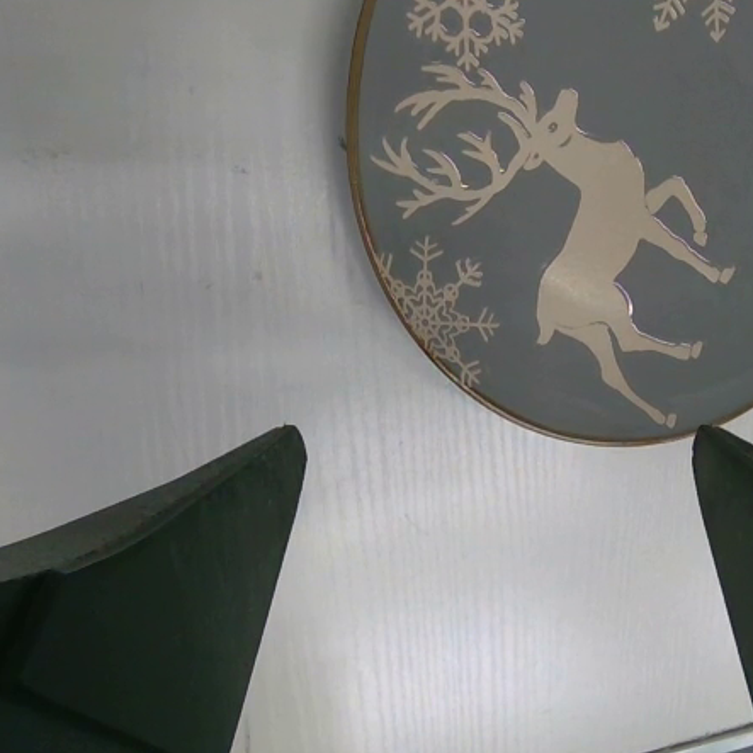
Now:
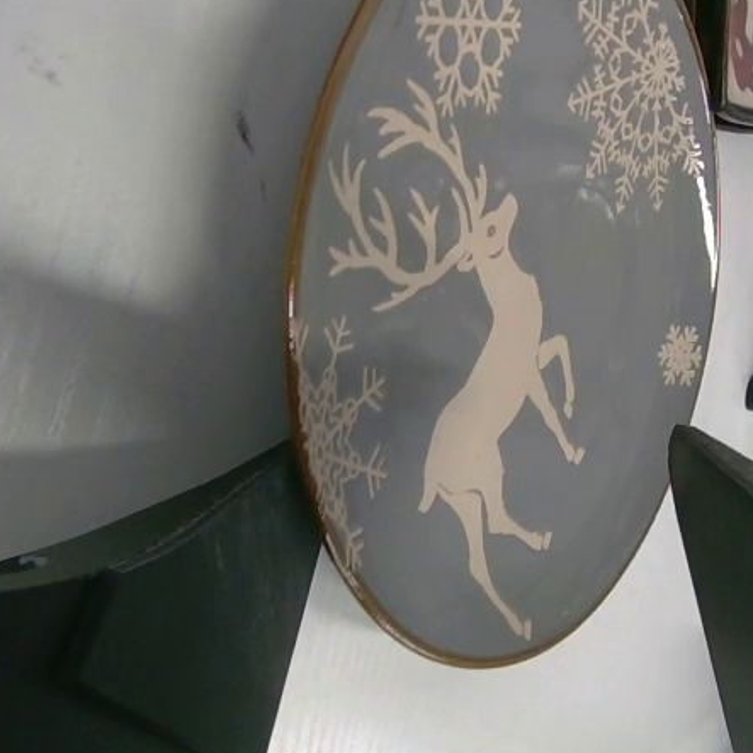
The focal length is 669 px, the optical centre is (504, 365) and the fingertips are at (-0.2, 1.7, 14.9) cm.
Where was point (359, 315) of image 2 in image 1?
[441, 231]
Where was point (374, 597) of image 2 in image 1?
[498, 403]
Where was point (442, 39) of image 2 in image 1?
[443, 21]
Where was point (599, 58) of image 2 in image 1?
out of view
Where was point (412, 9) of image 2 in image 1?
[401, 24]
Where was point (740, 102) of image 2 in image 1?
out of view
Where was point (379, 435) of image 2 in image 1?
[485, 301]
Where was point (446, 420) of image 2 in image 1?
[551, 277]
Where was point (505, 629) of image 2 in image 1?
[647, 420]
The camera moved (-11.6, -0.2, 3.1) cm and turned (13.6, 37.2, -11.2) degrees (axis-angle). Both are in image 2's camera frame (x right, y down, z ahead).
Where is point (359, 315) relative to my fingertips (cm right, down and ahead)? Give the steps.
In image 1: (441, 231)
Lens distortion: small
With the camera's turn undone = (441, 231) rotated by (-13.6, -37.2, 11.2) degrees = (-75, 314)
Disparity in x = -75 - 359 = -434 px
Pixels from centre = -75 - 504 = -579 px
Depth = (focal length * move right - pixels from centre * move ahead) / disparity = (669 * (-11.6) - (-579) * 3.1) / (-434) = (-7760.4 - (-1794.9)) / (-434) = -5965.5 / (-434) = 13.7 cm
Right of the camera = (x - centre x) * depth / focal length = (359 - 504) * 13.7 / 669 = -3.0 cm
Down from the camera = (y - centre y) * depth / focal length = (315 - 365) * 13.7 / 669 = -1.0 cm
Offset = (right, down, depth) - fingertips = (-3.0, -1.0, 13.7) - (-0.2, 1.7, 14.9) = (-2.8, -2.7, -1.2) cm
Would closing now pinch that exact spot? no
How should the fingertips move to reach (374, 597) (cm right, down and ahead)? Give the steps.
In image 1: (498, 403)
Lens distortion: small
With the camera's turn undone = (498, 403) rotated by (-13.6, -37.2, 11.2) degrees = (-58, 551)
Disparity in x = -58 - 374 = -432 px
Pixels from centre = -58 - 504 = -562 px
Depth = (focal length * move right - pixels from centre * move ahead) / disparity = (669 * (-11.6) - (-562) * 3.1) / (-432) = (-7760.4 - (-1742.2)) / (-432) = -6018.2 / (-432) = 13.9 cm
Right of the camera = (x - centre x) * depth / focal length = (374 - 504) * 13.9 / 669 = -2.7 cm
Down from the camera = (y - centre y) * depth / focal length = (597 - 365) * 13.9 / 669 = 4.8 cm
Offset = (right, down, depth) - fingertips = (-2.7, 4.8, 13.9) - (-0.2, 1.7, 14.9) = (-2.5, 3.1, -1.0) cm
Would closing now pinch that exact spot? maybe
